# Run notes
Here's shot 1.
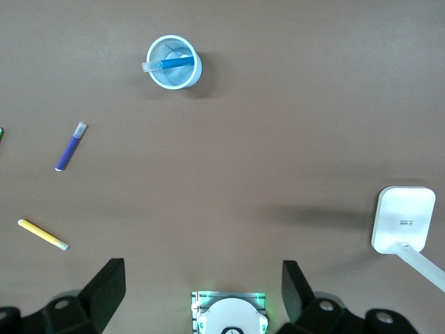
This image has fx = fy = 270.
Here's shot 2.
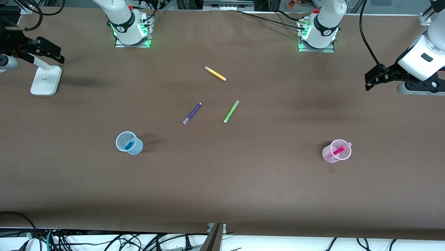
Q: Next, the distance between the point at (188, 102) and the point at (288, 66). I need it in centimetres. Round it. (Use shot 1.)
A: 22 cm.
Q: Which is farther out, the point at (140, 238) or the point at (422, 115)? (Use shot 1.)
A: The point at (140, 238).
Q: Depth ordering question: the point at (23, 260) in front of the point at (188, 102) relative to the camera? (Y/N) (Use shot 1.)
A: N.
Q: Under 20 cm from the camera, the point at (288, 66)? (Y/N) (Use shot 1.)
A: N.
